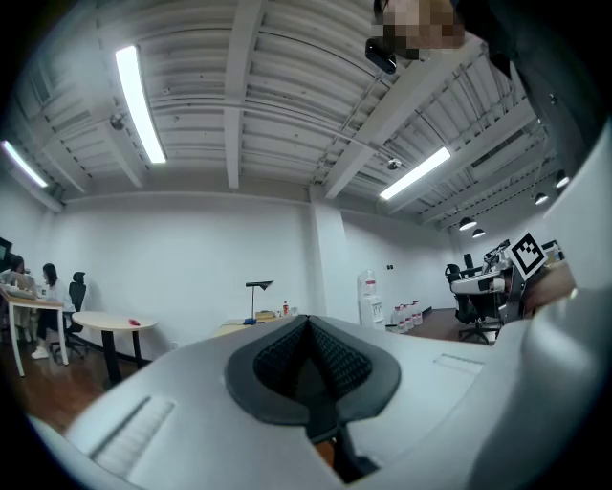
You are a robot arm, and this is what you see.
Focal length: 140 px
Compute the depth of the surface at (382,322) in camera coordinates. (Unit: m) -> Approximately 2.12 m.
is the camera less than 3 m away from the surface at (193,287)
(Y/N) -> Y
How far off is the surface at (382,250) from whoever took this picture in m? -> It's roughly 3.05 m from the lens.
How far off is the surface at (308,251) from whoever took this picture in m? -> Looks like 2.40 m.
